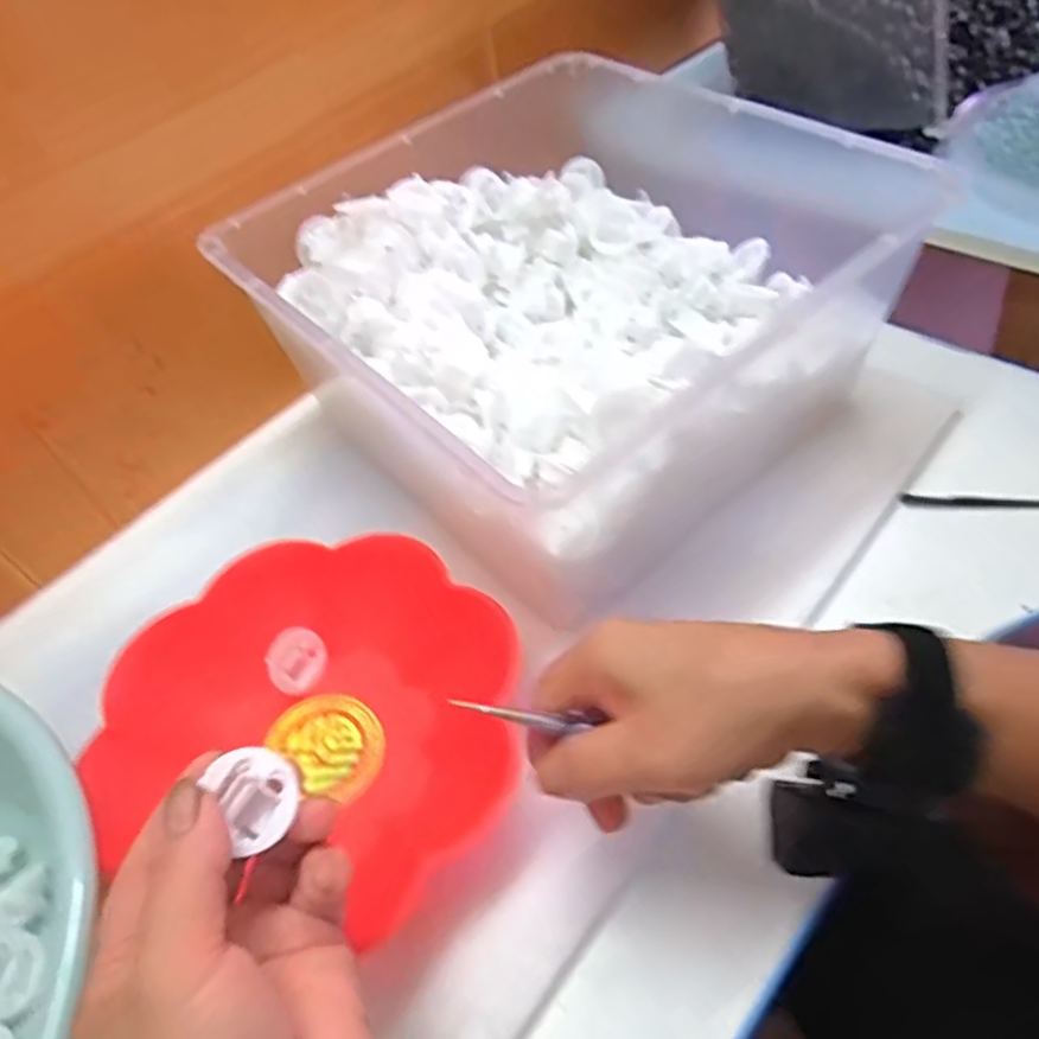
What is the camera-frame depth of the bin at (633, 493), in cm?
45.9
